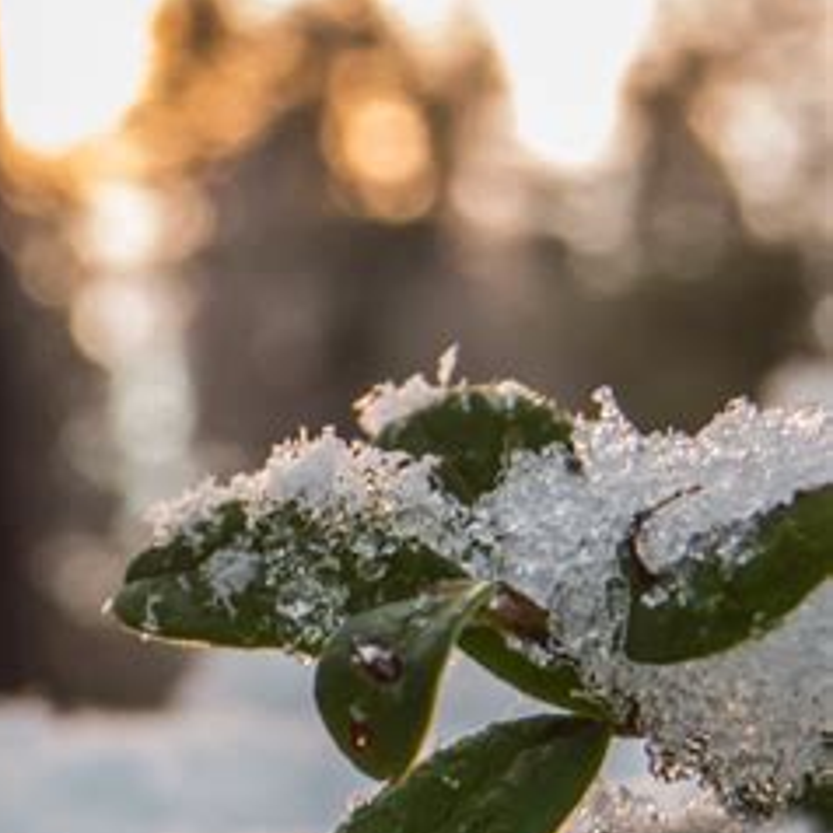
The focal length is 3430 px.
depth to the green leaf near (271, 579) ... 17 centimeters
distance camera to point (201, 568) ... 17 centimeters
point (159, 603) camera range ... 17 centimeters
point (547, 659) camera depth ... 17 centimeters
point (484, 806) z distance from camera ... 16 centimeters
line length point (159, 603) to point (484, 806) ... 2 centimeters
